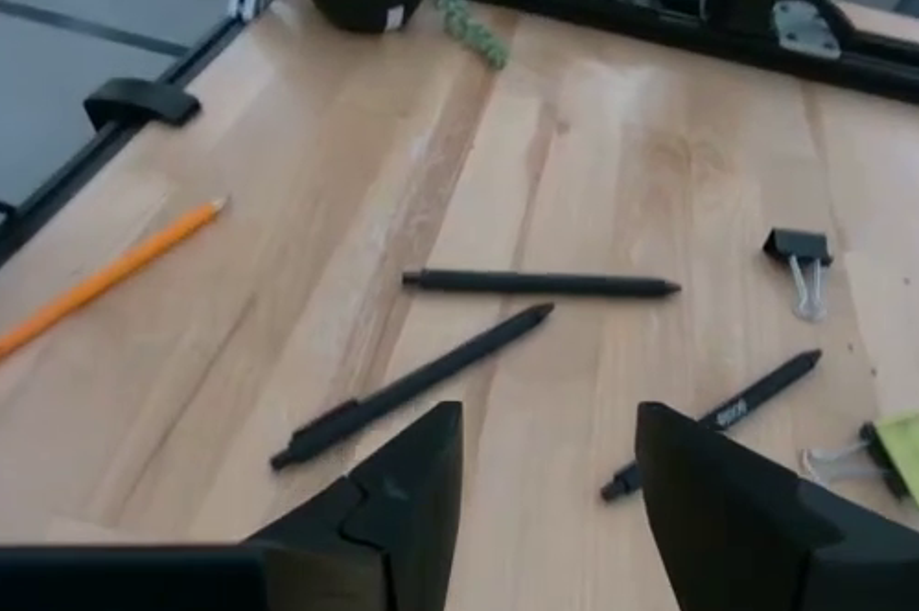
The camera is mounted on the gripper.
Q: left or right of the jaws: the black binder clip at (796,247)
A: Right, that's it.
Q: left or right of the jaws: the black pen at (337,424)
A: Left, that's it.
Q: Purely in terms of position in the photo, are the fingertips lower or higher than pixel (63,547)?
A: The fingertips are higher in the photo.
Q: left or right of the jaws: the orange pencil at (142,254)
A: Left, that's it.
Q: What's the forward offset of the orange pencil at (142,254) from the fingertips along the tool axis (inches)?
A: Looks like 7.0 in.
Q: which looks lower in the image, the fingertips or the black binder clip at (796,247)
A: The fingertips are lower in the image.
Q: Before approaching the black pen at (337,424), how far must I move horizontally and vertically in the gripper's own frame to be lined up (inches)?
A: The sideways and vertical offset from the gripper's axis to the black pen at (337,424) is 2.9 in left and 2.6 in down.
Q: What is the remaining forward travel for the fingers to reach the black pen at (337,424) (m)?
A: Something like 0.114 m.
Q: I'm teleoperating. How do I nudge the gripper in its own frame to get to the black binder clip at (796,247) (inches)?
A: It's 6.4 in right, 0.9 in down and 9.2 in forward in the gripper's frame.
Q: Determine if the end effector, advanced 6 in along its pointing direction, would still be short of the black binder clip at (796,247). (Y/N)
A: Y
